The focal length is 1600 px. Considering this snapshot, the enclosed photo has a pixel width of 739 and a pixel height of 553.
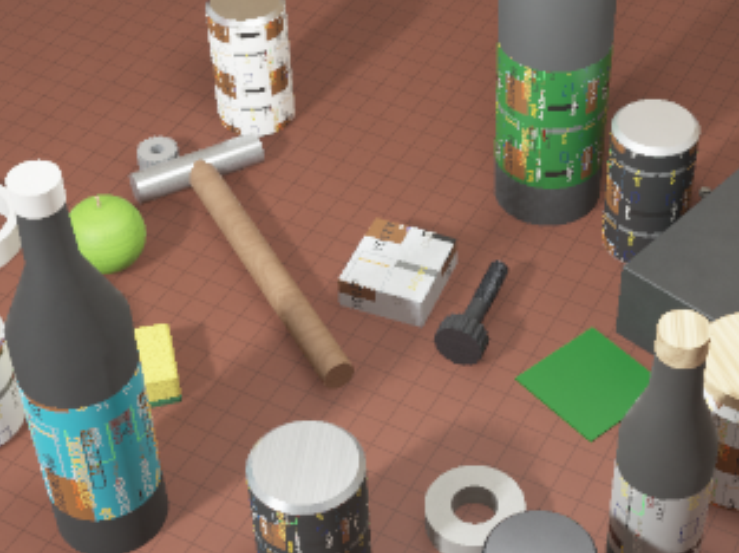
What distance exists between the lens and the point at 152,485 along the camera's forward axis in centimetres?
105.9

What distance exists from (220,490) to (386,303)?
0.199 m

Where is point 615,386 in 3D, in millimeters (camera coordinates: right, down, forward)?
(179, 80, 1164)

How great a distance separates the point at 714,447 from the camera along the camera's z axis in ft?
3.085

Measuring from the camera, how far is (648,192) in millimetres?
1195

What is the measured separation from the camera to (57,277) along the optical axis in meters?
0.926

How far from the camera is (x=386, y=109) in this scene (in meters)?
1.407

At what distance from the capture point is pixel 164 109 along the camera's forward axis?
1.418 m

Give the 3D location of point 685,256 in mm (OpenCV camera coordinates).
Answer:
(231, -15, 1161)

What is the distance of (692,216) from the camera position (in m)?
1.192

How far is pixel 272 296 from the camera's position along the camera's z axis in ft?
3.998

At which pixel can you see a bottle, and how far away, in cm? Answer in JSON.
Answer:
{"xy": [556, 48], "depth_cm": 117.0}
